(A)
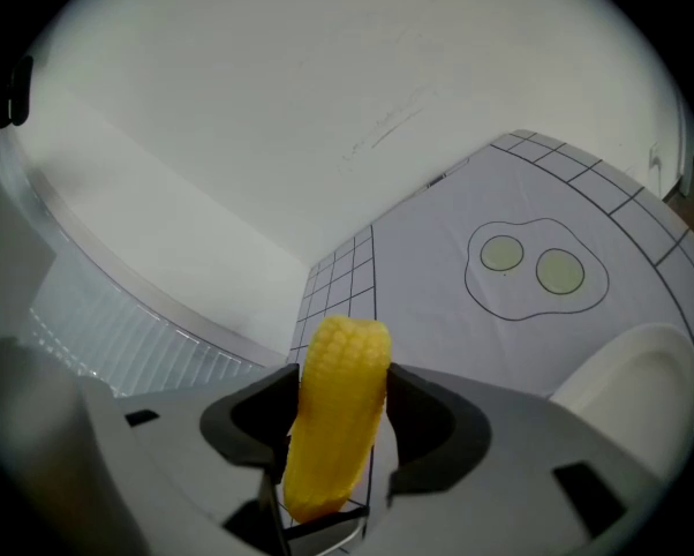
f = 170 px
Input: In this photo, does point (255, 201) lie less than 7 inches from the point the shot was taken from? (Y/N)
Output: N
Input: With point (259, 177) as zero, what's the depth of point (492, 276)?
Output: -7.3 inches
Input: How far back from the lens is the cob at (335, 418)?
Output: 3.0 inches
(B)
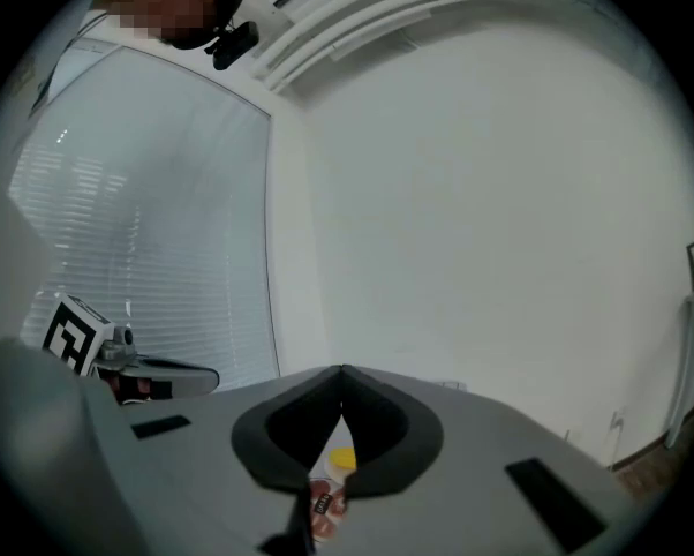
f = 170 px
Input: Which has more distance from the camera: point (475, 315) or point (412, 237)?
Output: Point (412, 237)
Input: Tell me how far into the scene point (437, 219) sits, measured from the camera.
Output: 18.8 inches
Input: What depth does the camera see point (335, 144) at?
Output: 26.7 inches
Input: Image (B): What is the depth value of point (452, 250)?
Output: 17.9 inches
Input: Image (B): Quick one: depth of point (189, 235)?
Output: 17.3 inches
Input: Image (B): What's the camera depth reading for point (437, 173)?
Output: 18.7 inches
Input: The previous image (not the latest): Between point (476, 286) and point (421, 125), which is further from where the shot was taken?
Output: Point (421, 125)
